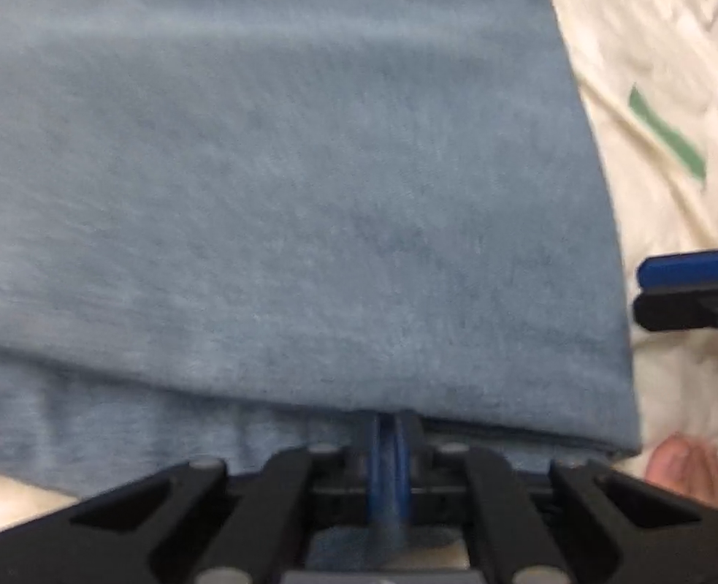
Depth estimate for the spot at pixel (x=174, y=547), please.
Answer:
Around 2.6 in
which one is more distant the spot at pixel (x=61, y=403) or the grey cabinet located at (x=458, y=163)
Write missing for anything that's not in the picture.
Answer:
missing
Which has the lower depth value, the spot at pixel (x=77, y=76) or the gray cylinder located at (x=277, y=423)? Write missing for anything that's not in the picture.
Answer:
missing
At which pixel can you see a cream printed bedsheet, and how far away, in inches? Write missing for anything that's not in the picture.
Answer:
(x=666, y=22), 13.1 in
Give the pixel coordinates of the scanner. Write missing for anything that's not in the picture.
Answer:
missing
